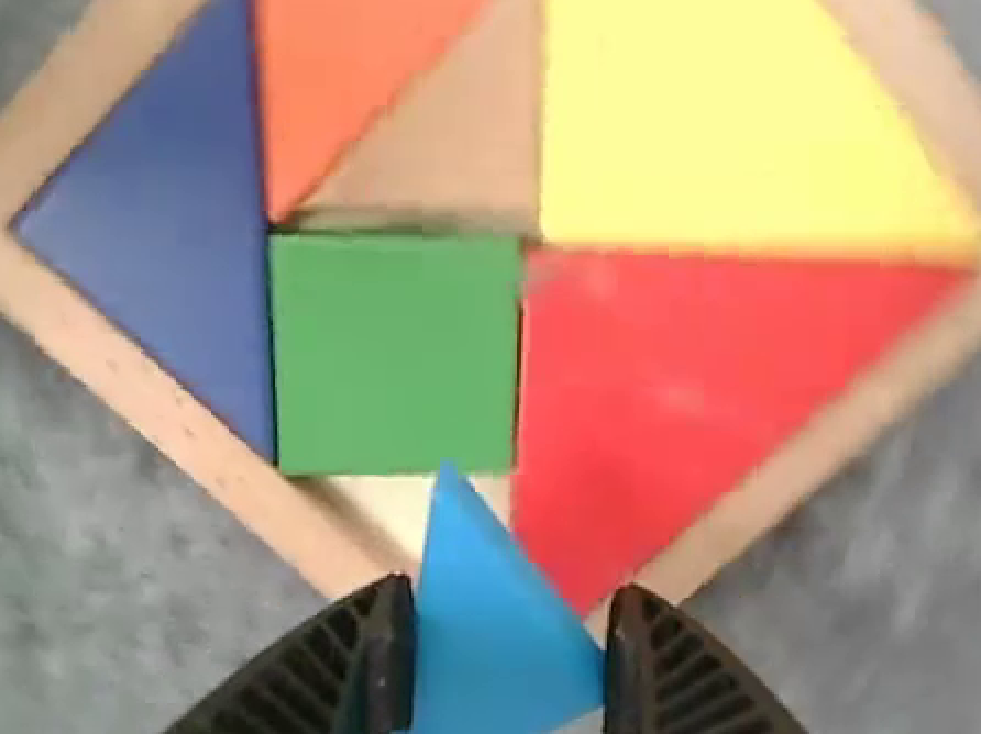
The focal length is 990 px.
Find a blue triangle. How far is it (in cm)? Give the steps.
Location: (148, 220)
Edge pixels: (14, 229), (262, 212)
Apparent size = √((262 - 14)² + (229 - 212)²) = 249 px
True size ≈ 3.5 cm
Depth = focal length × true size / apparent size = 990 × 3.5 / 249 = 13.9 cm
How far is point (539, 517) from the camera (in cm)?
15.6
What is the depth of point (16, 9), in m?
0.136
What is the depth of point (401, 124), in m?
0.139
